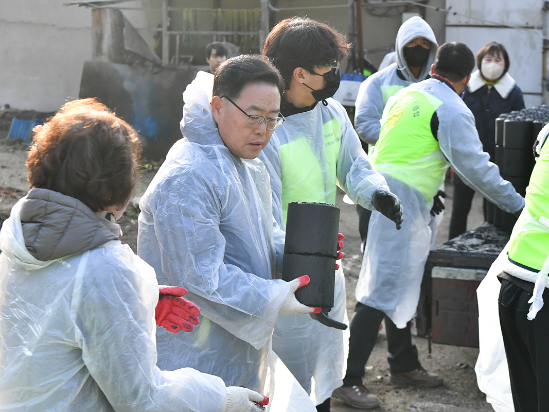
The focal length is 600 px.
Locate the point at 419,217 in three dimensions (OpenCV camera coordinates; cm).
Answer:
(81, 6, 334)

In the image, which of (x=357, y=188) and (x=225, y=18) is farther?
(x=225, y=18)

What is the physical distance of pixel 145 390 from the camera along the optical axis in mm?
1300

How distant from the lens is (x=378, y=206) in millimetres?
2535

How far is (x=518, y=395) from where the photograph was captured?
6.90 feet

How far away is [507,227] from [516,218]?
128 millimetres

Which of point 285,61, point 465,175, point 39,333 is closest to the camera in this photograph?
point 39,333

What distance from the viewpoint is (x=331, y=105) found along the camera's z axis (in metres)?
2.67

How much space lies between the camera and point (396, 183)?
3.34m

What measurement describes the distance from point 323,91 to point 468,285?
1.41m

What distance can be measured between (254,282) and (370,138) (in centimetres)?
282

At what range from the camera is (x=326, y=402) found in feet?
8.90

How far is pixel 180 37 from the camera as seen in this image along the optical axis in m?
9.87

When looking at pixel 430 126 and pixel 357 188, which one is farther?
pixel 430 126

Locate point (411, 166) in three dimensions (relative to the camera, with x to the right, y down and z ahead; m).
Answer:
(0.76, -0.22, 3.33)

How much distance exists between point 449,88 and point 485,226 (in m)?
1.02

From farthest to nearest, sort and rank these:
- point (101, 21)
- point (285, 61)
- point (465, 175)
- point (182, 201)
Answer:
point (101, 21)
point (465, 175)
point (285, 61)
point (182, 201)

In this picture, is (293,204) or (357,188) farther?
(357,188)

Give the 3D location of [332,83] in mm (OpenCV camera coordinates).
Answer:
(236, -503, 2448)

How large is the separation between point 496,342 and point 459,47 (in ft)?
5.84

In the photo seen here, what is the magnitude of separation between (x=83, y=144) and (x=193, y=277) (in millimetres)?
539

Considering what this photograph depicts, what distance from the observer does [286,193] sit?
254 cm

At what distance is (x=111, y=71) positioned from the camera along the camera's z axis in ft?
29.7
